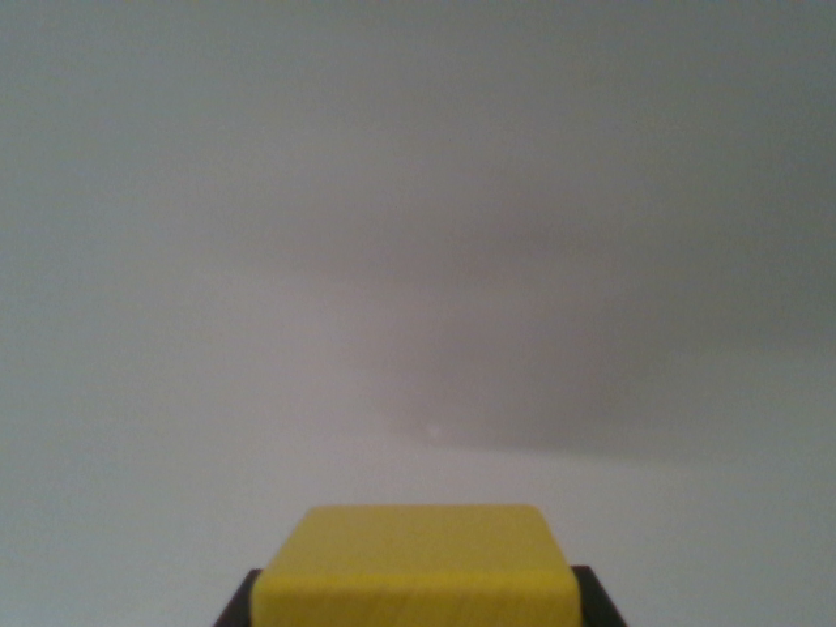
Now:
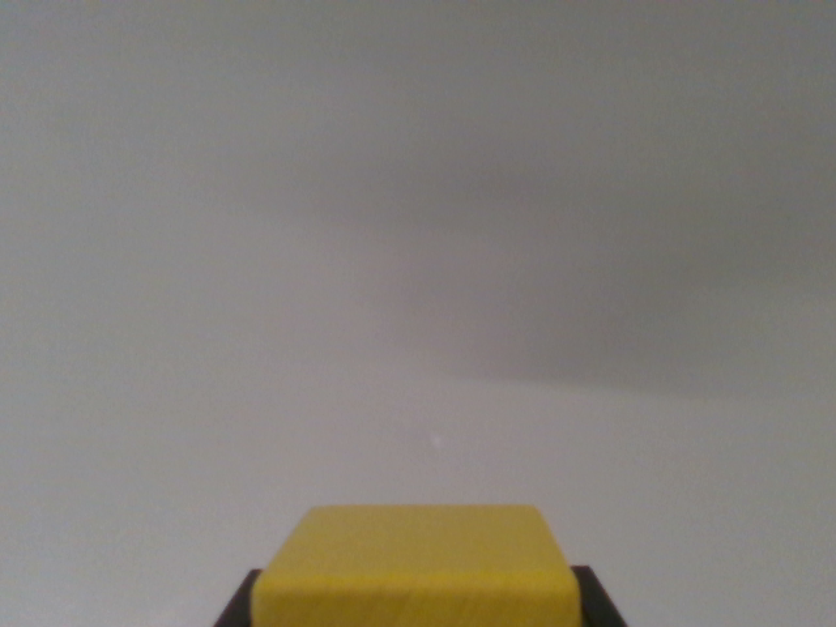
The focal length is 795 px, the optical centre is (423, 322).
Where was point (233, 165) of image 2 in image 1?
[198, 113]
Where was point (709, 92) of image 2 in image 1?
[747, 28]
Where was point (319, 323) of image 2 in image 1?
[297, 295]
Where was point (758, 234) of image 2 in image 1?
[803, 192]
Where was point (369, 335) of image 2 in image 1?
[354, 309]
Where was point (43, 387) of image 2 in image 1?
out of view
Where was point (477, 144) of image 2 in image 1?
[479, 89]
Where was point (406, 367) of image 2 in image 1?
[398, 346]
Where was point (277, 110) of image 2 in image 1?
[249, 50]
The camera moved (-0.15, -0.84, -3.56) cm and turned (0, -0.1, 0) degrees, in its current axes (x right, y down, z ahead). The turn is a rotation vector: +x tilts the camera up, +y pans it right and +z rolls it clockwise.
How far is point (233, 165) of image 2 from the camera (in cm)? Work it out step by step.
Match in image 1: (198, 113)
Lens distortion: small
Corrected for the turn = (198, 113) rotated by (0, 0.1, 0) degrees = (199, 113)
Shift in y = 113 − 165 = -52 px
Pixels from centre = 113 − 322 = -209 px
Depth = (focal length × move down − pixels from centre × move ahead) / shift = (795 × (-0.84) − (-209) × (-3.56)) / (-52) = (-667.8 − 744.04) / (-52) = -1411.84 / (-52) = 27.2 cm
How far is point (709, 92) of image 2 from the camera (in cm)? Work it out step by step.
Match in image 1: (747, 28)
Lens distortion: small
Corrected for the turn = (747, 28) rotated by (0, 0.1, 0) degrees = (749, 28)
Shift in y = 28 − 92 = -64 px
Pixels from centre = 28 − 322 = -294 px
Depth = (focal length × move down − pixels from centre × move ahead) / shift = (795 × (-0.84) − (-294) × (-3.56)) / (-64) = (-667.8 − 1046.64) / (-64) = -1714.44 / (-64) = 26.8 cm
